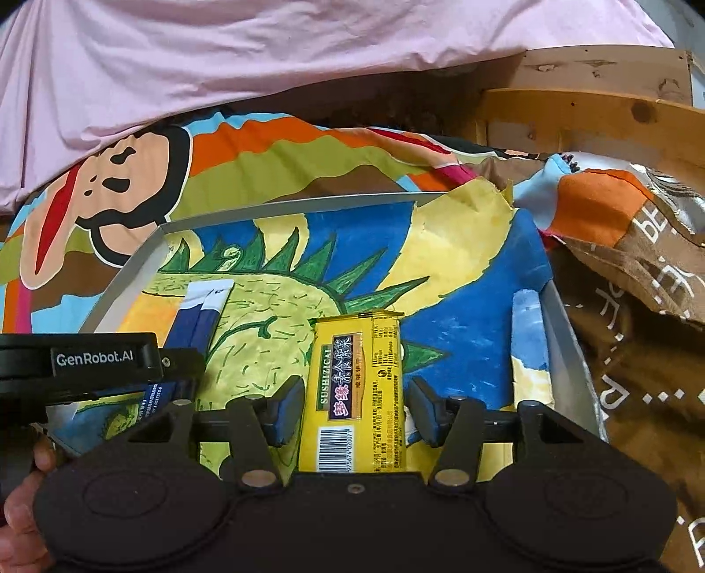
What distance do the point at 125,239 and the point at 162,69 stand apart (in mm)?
325

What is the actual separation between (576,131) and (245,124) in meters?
0.423

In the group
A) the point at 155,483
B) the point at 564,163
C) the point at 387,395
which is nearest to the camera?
the point at 155,483

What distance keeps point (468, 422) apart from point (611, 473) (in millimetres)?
42

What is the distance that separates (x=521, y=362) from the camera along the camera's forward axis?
0.502 feet

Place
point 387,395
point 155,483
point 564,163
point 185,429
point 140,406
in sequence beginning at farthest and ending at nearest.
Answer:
point 564,163 → point 140,406 → point 387,395 → point 185,429 → point 155,483

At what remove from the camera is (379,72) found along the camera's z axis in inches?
15.21

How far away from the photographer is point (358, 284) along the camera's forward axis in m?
0.240

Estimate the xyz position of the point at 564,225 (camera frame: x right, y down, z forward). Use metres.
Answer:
(0.163, -0.063, 0.217)

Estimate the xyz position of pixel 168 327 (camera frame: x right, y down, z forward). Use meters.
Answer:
(-0.154, 0.019, 0.240)

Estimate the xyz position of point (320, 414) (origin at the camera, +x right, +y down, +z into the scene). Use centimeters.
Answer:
(-1.8, 5.4, 15.6)

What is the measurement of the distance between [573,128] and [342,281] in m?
0.328

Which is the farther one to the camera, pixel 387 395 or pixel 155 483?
pixel 387 395

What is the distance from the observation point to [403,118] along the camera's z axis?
24.38 inches

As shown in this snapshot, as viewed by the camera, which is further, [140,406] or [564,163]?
[564,163]

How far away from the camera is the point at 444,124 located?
0.551 meters

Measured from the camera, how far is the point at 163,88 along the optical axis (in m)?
0.378

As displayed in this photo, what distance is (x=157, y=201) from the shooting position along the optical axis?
1.096ft

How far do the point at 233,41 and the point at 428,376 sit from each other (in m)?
0.523

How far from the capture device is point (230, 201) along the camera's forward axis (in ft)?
1.075

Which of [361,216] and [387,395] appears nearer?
[387,395]

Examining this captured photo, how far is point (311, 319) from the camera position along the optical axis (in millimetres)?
220

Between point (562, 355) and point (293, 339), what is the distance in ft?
0.528
